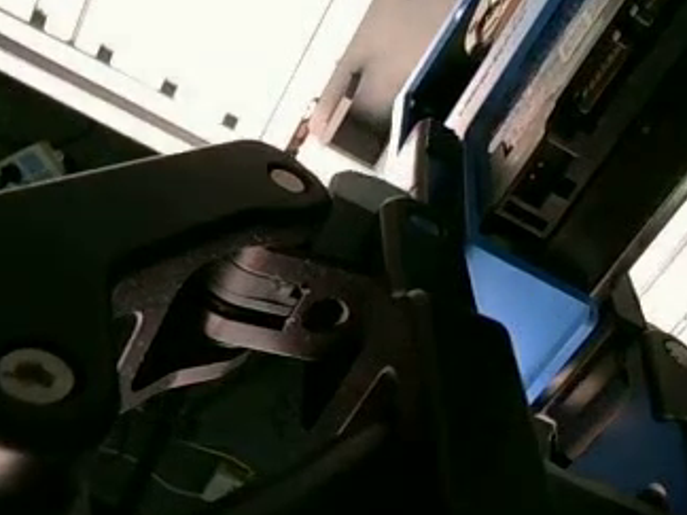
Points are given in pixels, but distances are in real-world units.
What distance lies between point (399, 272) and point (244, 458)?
1645mm

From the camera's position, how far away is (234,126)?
505 millimetres

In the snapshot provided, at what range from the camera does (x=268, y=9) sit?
0.467 metres

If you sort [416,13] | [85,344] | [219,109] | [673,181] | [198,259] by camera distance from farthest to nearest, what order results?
1. [219,109]
2. [416,13]
3. [673,181]
4. [198,259]
5. [85,344]

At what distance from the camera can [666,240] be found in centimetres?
50.6

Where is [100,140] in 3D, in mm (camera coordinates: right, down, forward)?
(-395, -191, 1429)

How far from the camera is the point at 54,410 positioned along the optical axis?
70mm

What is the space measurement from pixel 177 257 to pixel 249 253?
14 millimetres

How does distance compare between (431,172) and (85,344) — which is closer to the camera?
(85,344)

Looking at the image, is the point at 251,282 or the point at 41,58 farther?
the point at 41,58

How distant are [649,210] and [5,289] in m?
0.094

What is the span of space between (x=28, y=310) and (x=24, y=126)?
1.455 meters

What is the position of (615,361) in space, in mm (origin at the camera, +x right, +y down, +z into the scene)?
(42, 16, 127)

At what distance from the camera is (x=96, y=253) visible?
0.087 m

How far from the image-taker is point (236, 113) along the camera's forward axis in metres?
0.501

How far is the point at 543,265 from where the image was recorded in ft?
0.440

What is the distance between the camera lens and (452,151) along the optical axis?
0.490 feet

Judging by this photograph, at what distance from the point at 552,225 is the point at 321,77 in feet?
1.201

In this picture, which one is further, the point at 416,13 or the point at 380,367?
the point at 416,13

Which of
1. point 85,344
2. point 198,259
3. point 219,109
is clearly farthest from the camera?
point 219,109

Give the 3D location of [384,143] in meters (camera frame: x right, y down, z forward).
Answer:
(0.024, -0.065, 0.480)

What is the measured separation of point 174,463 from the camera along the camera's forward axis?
170.6 centimetres

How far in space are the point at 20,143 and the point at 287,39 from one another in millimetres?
1092
